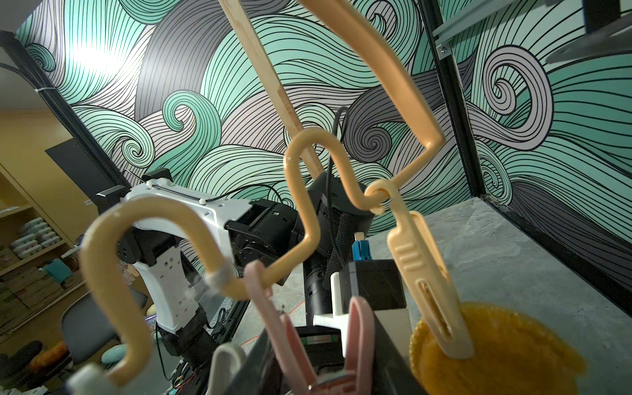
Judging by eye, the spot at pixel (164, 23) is 59.3 centimetres from the camera.
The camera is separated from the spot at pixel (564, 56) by 29.9 centimetres.
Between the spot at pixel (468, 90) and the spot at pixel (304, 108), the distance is 41.2 centimetres.
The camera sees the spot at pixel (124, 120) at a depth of 72.2 centimetres.
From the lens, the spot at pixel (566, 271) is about 32.4 centimetres away.
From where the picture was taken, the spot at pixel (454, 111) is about 57.0 centimetres away.
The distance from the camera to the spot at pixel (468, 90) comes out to 53.2 centimetres.
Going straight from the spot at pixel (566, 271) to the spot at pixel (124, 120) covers 112.8 centimetres.
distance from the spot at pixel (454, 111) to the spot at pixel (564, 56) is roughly 27.3 centimetres
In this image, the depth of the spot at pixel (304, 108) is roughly 62.7 centimetres.
